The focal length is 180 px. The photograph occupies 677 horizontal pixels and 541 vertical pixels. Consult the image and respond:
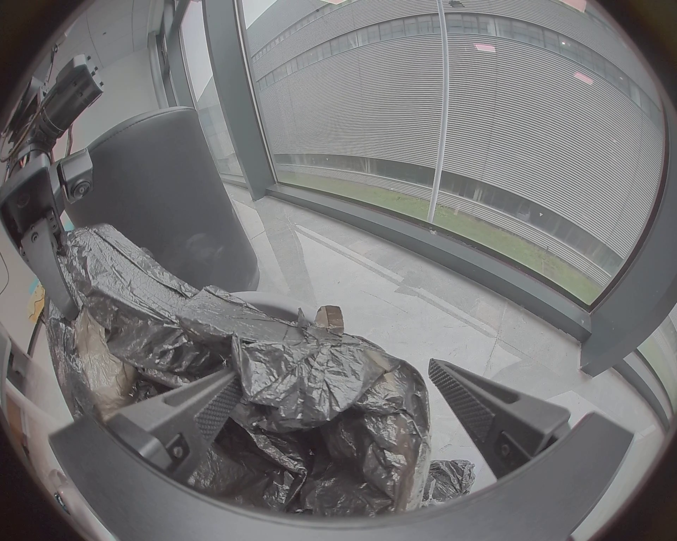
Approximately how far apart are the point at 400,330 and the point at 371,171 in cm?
46.8

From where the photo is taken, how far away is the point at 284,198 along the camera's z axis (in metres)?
0.834

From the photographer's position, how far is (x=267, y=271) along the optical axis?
51.6 centimetres

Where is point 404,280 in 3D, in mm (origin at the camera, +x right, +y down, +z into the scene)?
(163, 23, 431)

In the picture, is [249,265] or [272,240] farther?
[272,240]

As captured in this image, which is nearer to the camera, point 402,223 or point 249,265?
point 249,265

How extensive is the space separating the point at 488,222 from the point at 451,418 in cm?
43.5

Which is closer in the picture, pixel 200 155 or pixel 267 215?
pixel 200 155

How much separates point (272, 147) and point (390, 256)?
0.805m

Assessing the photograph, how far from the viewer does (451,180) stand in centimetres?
37.5

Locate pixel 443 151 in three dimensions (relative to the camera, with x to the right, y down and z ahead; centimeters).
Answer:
(24.9, -28.4, 34.5)

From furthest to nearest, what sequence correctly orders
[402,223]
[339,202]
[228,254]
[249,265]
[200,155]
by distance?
1. [339,202]
2. [402,223]
3. [249,265]
4. [228,254]
5. [200,155]

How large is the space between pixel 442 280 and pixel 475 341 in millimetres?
167

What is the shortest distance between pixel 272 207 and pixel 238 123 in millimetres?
461

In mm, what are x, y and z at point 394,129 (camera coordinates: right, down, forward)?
(146, -370, 389)

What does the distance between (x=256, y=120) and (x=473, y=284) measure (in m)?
1.114

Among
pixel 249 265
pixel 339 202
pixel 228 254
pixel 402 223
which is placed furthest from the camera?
pixel 339 202

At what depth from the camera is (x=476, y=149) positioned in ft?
0.941

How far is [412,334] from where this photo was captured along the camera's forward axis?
33.7 cm

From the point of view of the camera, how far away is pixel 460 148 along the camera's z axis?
31.2 cm

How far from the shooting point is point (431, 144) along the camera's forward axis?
1.157 ft

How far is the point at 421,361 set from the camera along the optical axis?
29.8 cm

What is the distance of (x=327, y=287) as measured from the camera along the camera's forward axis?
0.448m
